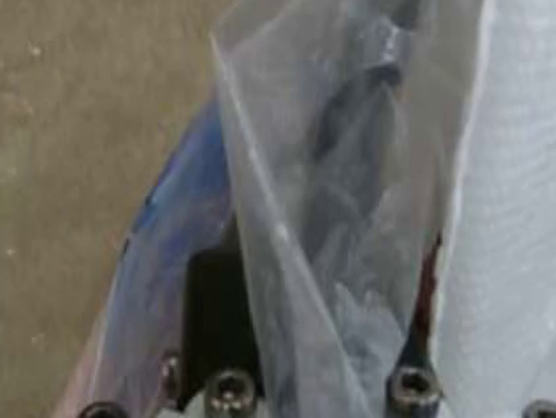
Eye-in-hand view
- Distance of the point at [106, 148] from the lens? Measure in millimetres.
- 537 mm
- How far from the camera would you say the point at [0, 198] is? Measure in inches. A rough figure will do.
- 19 in
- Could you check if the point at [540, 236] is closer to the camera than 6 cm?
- nope
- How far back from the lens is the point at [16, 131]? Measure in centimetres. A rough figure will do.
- 52 cm
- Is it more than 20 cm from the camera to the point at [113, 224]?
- yep
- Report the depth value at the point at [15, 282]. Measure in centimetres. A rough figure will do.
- 47 cm
